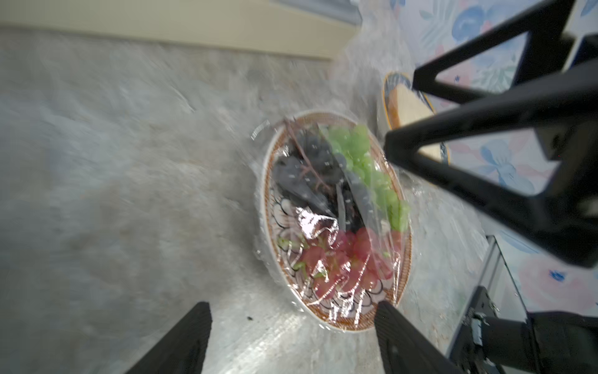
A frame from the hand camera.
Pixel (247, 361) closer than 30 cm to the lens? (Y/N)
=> Y
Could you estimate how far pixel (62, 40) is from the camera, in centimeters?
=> Pixel (62, 40) sits about 14.4 cm away.
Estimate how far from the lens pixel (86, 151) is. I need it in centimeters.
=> 13.6 cm from the camera.
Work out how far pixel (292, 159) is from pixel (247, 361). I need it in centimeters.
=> They're about 15.1 cm apart.
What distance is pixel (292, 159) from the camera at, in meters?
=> The depth is 0.183 m.
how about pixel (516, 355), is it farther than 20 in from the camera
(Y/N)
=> N
